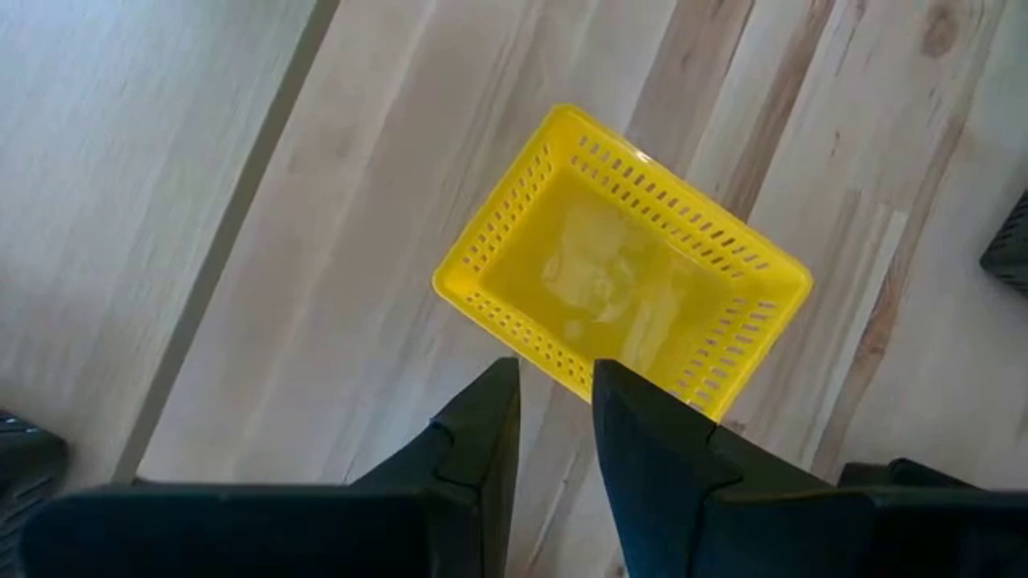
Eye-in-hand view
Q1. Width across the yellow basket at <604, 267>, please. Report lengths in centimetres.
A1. Maybe 15.2 cm.

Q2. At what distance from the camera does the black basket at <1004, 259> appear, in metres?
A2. 0.285 m.

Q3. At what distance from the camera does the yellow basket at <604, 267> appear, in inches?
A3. The yellow basket at <604, 267> sits about 12.1 in away.

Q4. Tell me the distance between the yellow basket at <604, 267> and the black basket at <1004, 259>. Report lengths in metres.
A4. Roughly 0.220 m.

